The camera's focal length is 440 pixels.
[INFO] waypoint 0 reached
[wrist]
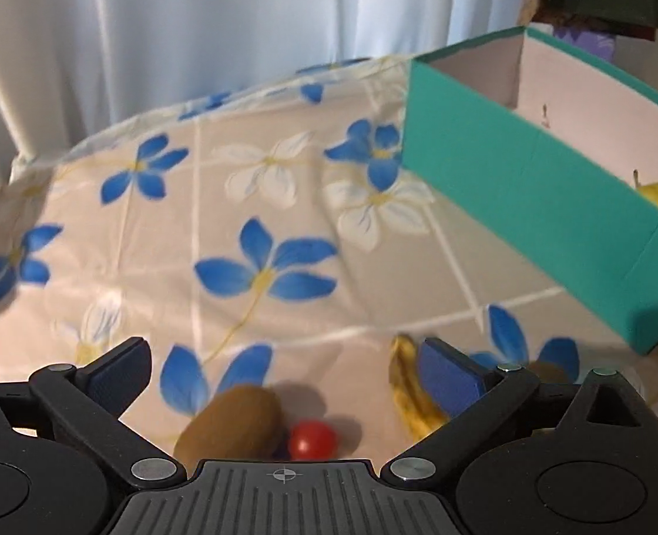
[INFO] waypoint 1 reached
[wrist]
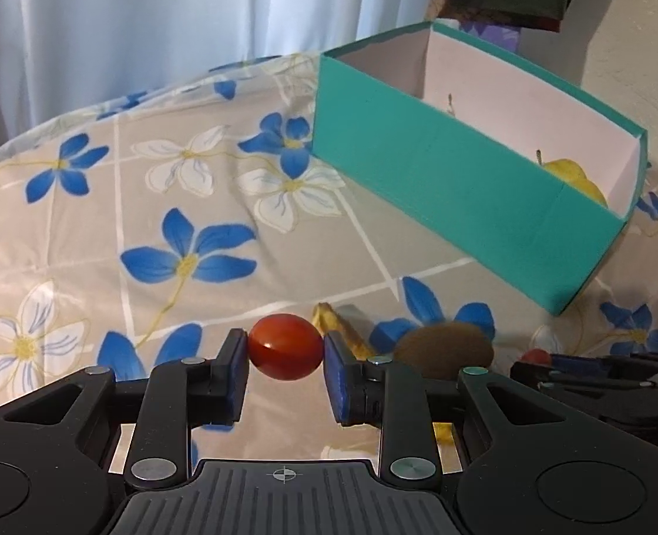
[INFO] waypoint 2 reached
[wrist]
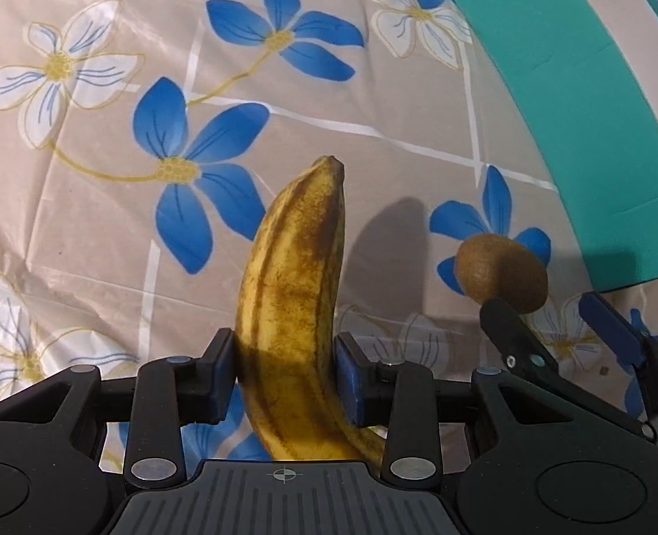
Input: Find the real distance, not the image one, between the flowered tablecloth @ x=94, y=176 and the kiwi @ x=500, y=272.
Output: About 0.230 m.
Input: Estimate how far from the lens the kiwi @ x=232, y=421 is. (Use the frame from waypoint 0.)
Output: About 0.220 m.
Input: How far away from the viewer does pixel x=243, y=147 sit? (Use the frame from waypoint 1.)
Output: About 0.430 m.
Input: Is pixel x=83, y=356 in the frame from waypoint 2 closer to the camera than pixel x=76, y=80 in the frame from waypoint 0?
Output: Yep.
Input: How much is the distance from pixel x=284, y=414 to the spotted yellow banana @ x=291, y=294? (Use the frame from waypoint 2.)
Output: About 0.037 m.
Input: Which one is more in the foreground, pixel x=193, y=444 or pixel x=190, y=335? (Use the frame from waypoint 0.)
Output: Pixel x=193, y=444.
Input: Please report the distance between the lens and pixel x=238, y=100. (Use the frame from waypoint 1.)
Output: About 0.475 m.
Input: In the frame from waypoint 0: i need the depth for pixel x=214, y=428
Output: About 0.217 m.
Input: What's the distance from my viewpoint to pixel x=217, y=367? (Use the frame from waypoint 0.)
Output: About 0.279 m.
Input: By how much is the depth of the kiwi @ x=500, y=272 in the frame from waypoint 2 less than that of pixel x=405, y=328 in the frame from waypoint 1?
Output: 0.076 m.
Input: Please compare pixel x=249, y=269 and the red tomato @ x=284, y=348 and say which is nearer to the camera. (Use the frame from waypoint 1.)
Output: The red tomato @ x=284, y=348.
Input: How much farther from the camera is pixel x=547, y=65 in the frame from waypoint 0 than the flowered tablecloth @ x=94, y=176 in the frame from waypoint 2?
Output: 0.204 m.
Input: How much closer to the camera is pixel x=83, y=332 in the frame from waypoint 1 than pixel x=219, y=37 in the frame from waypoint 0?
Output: 0.208 m.
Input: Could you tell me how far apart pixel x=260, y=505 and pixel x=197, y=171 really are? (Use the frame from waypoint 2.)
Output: About 0.201 m.
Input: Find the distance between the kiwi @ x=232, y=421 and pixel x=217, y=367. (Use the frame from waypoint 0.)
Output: About 0.065 m.
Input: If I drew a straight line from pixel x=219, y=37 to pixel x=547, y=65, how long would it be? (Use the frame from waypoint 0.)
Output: About 0.400 m.
